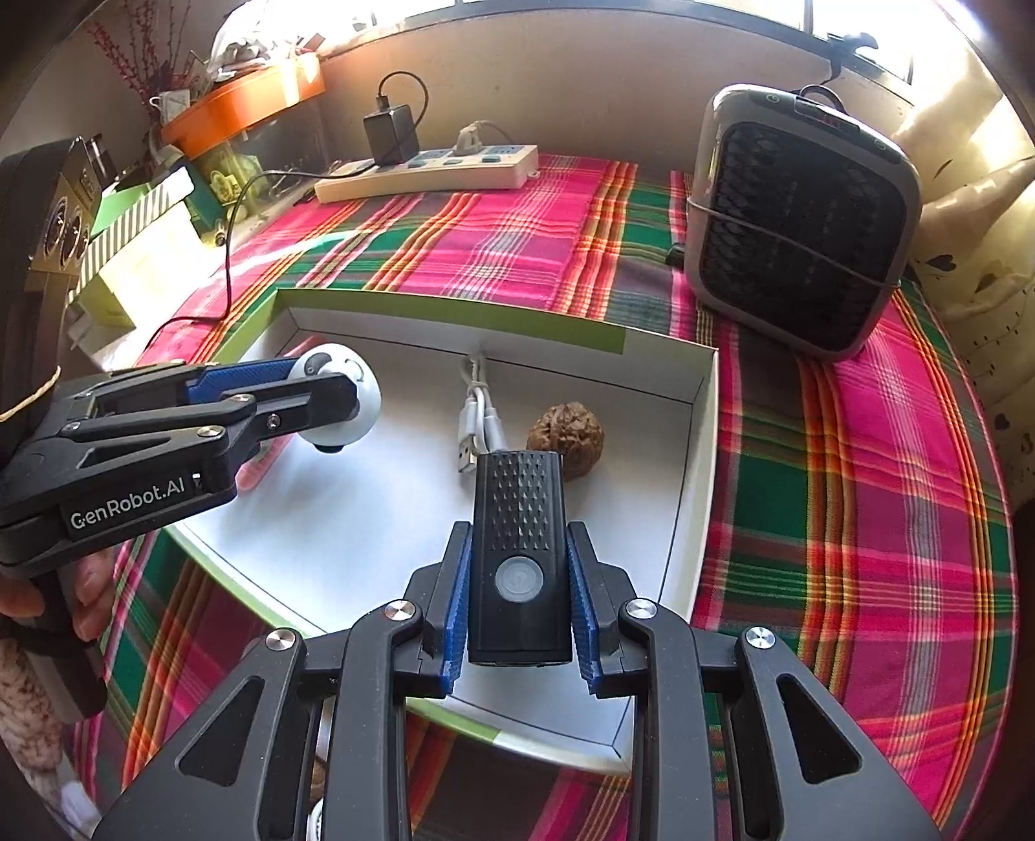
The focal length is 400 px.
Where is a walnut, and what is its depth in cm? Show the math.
Location: (569, 430)
Edges: (543, 415), (596, 461)
Apparent size = √((596 − 543)² + (461 − 415)²) = 70 px
Physical size ≈ 2.5 cm
Distance from the camera = focal length × physical size ÷ apparent size = 400 × 2.5 ÷ 70 = 14.3 cm
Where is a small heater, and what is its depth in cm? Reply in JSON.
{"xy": [803, 211], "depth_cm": 12.1}
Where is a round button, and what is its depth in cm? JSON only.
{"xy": [519, 576], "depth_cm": 10.3}
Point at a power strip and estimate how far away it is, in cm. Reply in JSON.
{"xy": [497, 167], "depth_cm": 29.9}
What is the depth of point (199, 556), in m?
0.109
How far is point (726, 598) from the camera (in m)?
0.120
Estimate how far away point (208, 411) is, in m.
0.086
